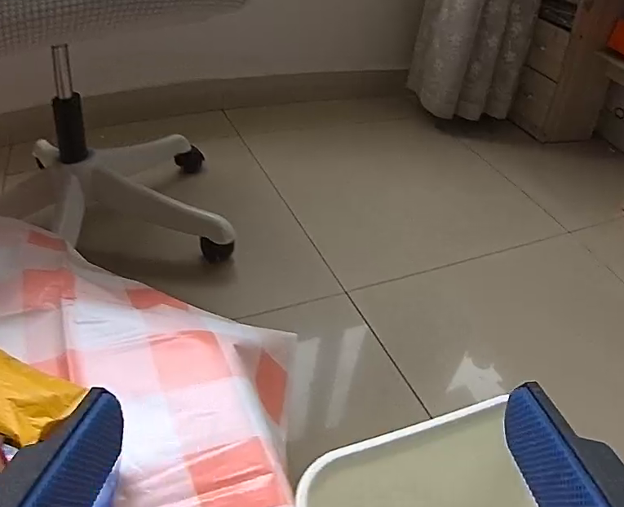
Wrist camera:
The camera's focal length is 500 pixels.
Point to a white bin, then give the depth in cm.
(325,500), 33.0 cm

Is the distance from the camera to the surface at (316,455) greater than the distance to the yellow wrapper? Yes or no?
yes

